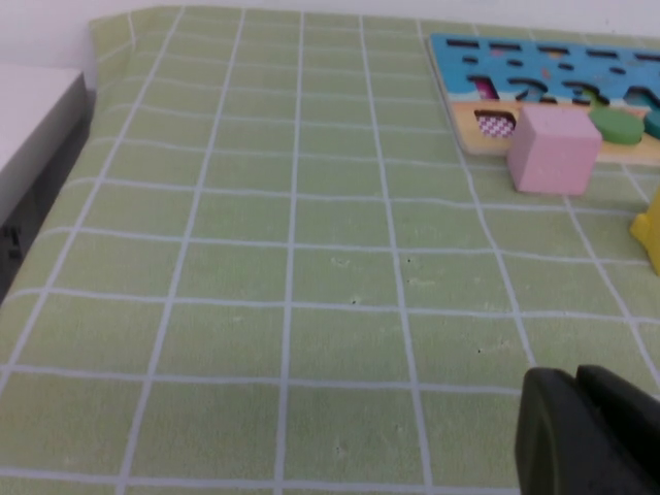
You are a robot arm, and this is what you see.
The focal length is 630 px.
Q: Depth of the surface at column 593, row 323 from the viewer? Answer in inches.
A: 10.6in
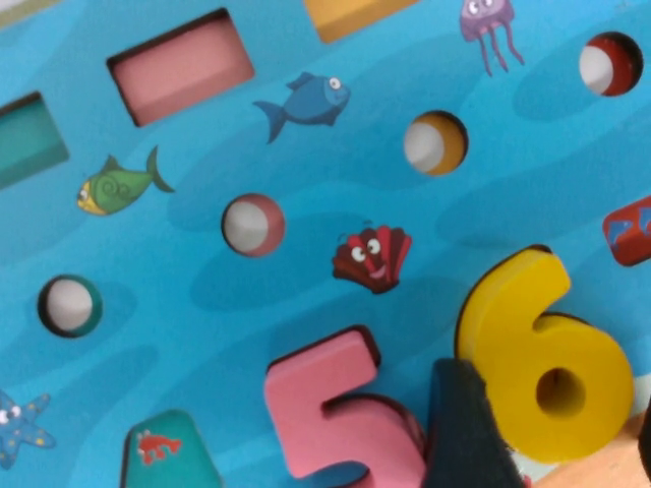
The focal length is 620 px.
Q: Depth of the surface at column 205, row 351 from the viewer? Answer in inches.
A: 4.7in
